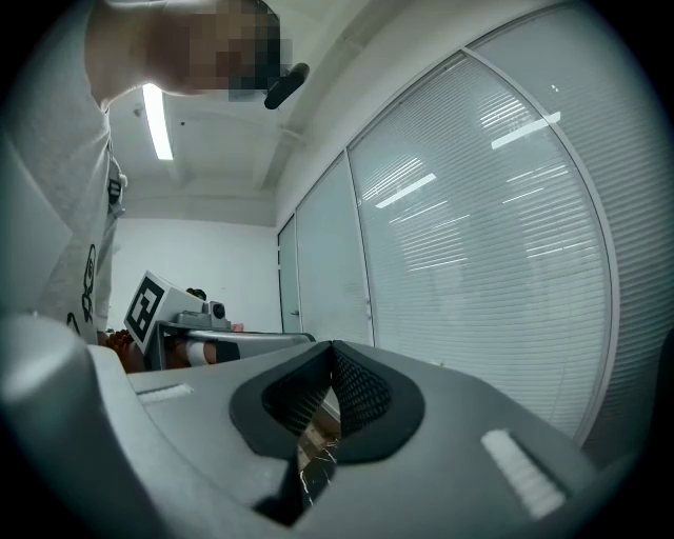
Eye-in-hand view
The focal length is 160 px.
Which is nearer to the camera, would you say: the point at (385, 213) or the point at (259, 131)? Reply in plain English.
The point at (385, 213) is nearer the lens.
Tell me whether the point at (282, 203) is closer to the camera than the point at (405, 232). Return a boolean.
false
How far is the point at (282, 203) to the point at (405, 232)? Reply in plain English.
My estimate is 8 ft.
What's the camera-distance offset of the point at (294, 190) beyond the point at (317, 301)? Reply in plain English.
The gap is 2 ft.
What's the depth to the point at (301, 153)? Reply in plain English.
Depth: 6 ft.
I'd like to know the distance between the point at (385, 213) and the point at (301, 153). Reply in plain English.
It comes to 6 ft.
